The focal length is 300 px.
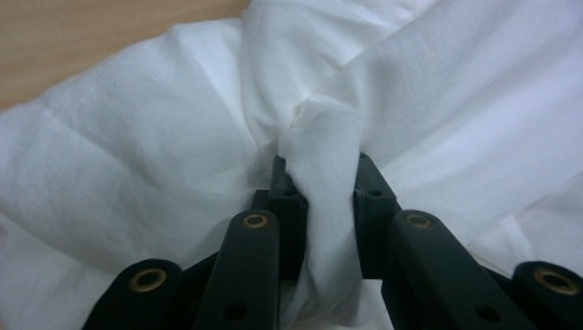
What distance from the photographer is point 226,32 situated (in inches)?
5.80

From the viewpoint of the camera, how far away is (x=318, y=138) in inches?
3.98

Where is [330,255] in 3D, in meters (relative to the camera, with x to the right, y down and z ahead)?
(0.011, 0.025, 0.083)

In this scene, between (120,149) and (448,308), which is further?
(120,149)

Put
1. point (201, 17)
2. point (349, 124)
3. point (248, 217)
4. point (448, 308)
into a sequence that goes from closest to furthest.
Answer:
point (448, 308) → point (248, 217) → point (349, 124) → point (201, 17)

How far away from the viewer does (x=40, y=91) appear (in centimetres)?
10.3

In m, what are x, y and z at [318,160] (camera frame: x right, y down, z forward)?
(0.008, -0.002, 0.094)

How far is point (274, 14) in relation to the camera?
15.1cm

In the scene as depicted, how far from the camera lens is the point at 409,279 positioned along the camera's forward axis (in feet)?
0.211

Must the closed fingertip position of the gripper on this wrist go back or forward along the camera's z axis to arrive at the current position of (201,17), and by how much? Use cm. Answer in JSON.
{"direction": "forward", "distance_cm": 5.0}

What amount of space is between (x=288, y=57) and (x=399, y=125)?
0.195 feet

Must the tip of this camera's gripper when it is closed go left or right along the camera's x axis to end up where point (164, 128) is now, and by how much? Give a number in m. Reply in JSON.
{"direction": "left", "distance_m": 0.056}

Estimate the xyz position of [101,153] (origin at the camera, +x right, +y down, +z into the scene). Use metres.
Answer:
(-0.064, -0.004, 0.100)

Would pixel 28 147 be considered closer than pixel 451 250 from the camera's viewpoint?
No

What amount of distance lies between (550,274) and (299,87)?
10.5cm

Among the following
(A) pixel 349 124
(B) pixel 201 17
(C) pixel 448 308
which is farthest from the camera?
(B) pixel 201 17

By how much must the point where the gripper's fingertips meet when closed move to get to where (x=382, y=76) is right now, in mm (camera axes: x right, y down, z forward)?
(32, -42, 24)

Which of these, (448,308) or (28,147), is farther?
(28,147)

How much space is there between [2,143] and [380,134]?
5.18 inches

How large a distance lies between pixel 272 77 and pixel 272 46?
20 millimetres

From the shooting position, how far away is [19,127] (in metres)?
0.096

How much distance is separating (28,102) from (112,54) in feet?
0.122

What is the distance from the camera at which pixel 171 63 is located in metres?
0.127

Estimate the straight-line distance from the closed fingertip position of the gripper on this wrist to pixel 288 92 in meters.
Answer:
0.039

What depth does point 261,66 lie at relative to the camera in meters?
0.133

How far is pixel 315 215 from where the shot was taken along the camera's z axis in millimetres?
86
